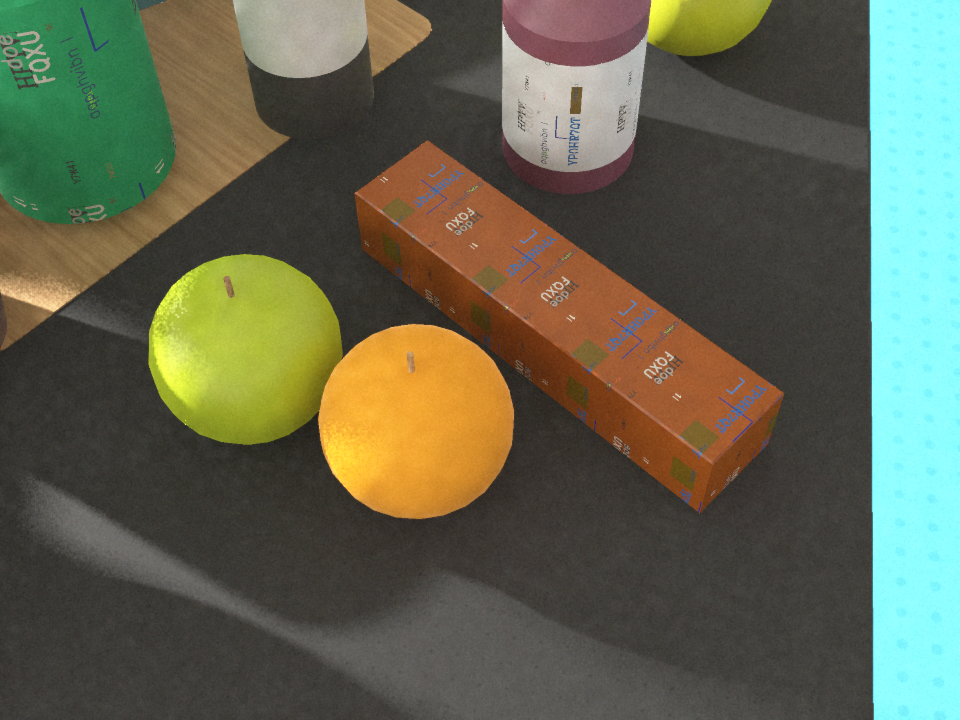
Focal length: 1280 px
Query: Assess if the spot at pixel (529,175) is at a larger distance from the camera than the box at (569,324).
Result: Yes
Query: depth from camera for the spot at pixel (728,226)
Result: 59.6cm
Query: Distance of the spot at pixel (510,383) from the lens?
Result: 54.7cm
Query: How far into the scene is the spot at pixel (843,226), counting from the camera?
Result: 59.5cm
Query: distance camera the spot at pixel (463,445)
Result: 46.4cm
